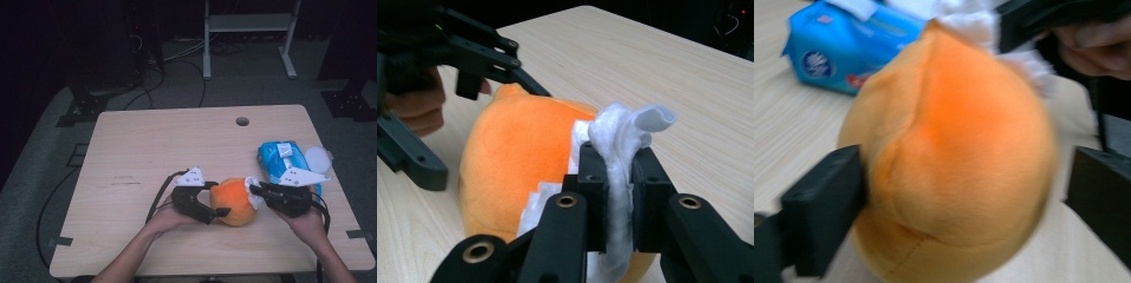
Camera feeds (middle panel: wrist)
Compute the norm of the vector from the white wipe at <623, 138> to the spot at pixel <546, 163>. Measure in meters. 0.036
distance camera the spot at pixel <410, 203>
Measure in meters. 0.255
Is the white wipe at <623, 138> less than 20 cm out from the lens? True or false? True
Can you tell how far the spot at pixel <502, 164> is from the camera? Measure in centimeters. 10.7
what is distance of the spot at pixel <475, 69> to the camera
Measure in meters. 0.186
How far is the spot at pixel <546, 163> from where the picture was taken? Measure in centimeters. 10.9
